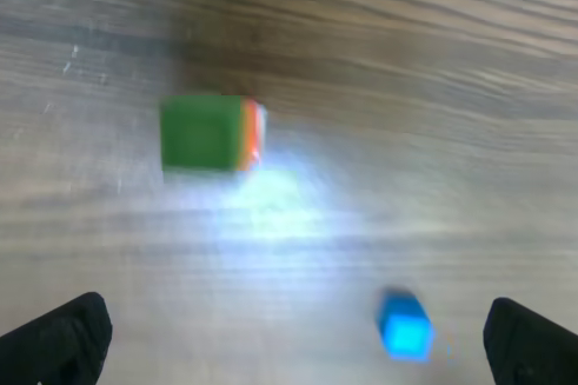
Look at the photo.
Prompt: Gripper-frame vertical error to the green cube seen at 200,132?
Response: Up by 3.0 cm

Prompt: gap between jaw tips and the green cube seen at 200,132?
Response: Around 7.2 cm

